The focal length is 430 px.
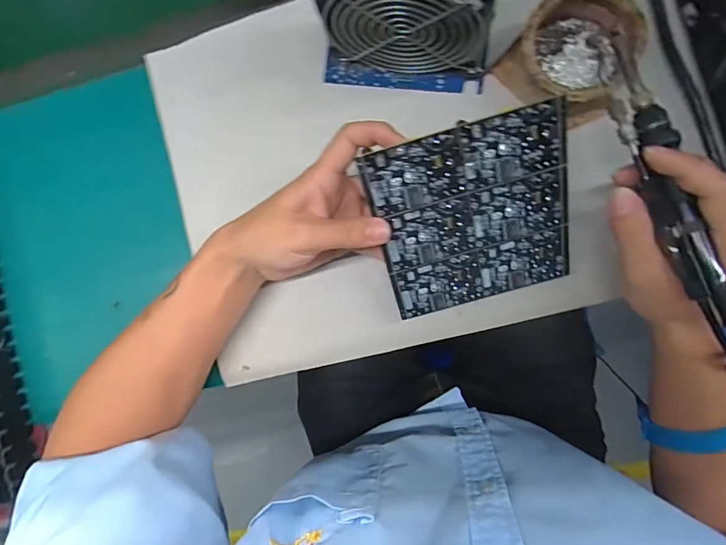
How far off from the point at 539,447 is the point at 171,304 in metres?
0.333

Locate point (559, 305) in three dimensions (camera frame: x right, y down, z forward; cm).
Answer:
(15.7, 2.7, 34.6)

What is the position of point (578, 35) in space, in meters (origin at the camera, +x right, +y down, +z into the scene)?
(0.174, -0.192, 0.349)

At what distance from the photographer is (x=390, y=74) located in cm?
36.9

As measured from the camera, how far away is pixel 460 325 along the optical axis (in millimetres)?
367

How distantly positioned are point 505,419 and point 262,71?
0.412m

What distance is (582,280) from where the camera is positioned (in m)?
0.334

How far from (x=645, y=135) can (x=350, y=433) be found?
44.1cm

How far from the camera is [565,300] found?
345 mm

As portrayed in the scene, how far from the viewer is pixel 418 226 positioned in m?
0.311

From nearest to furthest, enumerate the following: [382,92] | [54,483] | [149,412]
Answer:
[54,483] → [149,412] → [382,92]

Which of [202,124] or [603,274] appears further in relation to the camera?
[202,124]

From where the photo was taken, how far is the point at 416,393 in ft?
1.757

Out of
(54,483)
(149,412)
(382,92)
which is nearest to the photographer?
(54,483)

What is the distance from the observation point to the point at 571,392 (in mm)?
570

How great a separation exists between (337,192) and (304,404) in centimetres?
35.4

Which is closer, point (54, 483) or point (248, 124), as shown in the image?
point (54, 483)

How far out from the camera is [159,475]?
28.1cm

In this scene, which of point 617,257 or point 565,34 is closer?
point 617,257

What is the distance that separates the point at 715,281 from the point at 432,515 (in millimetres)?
229

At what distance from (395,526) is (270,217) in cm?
22.1

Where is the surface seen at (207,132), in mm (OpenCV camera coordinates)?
(-139, -125, 387)

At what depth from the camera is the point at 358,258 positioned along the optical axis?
375mm
